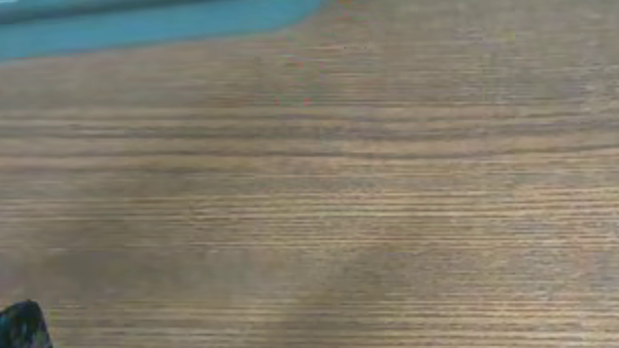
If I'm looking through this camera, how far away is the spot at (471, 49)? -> 11.8 inches
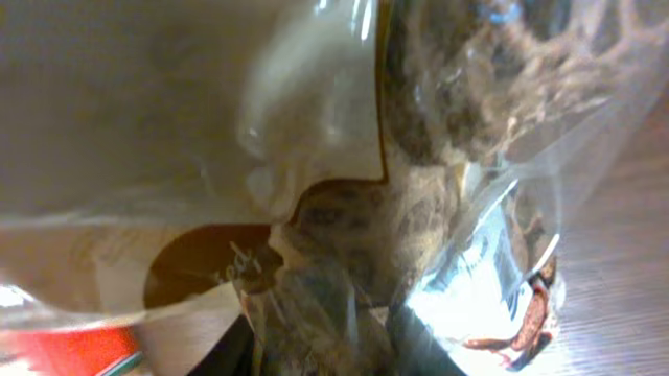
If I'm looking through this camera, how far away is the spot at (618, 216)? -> 4.7 inches
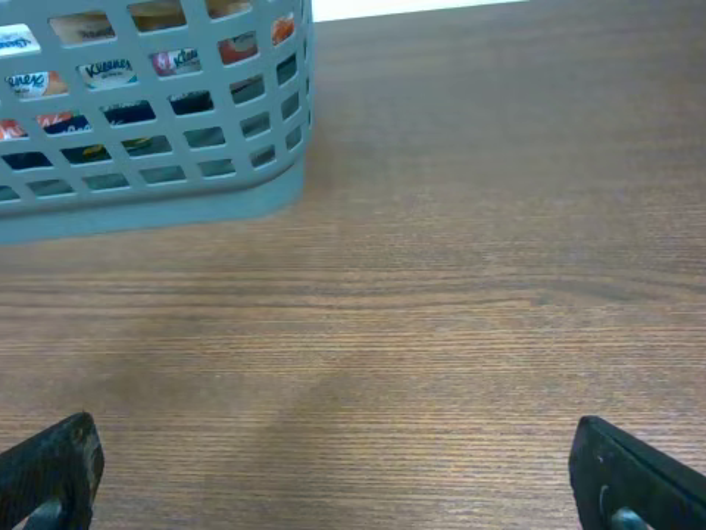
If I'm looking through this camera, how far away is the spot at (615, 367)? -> 9.3 inches
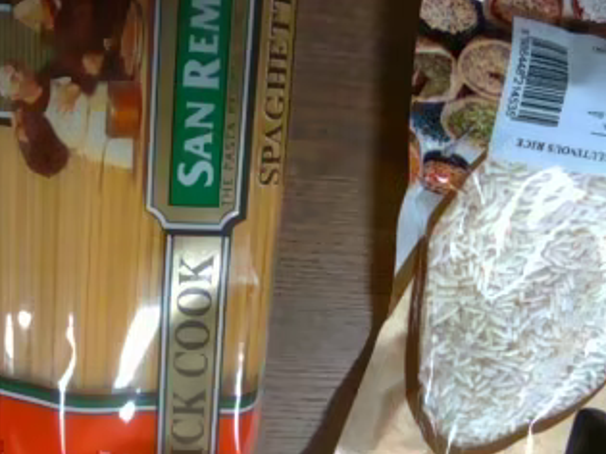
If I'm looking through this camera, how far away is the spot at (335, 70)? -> 7.5 inches
